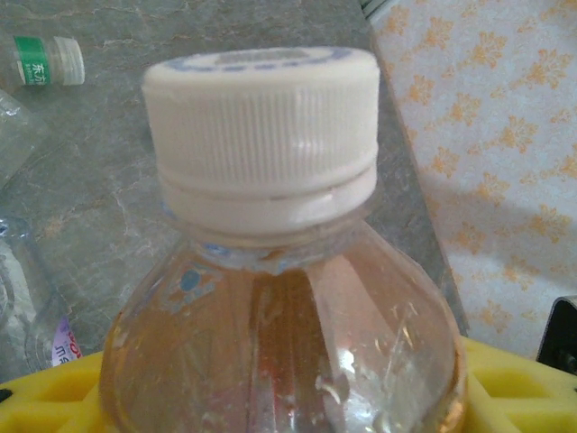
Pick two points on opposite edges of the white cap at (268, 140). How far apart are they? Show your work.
Actual span: about 3.8 cm
Edge pixels: (156, 151), (376, 131)
Span in pixels = sqrt((376 - 156)^2 + (151 - 131)^2) = 221 px
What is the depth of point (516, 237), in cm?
56.7
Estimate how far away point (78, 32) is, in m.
0.368
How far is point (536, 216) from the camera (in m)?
0.538
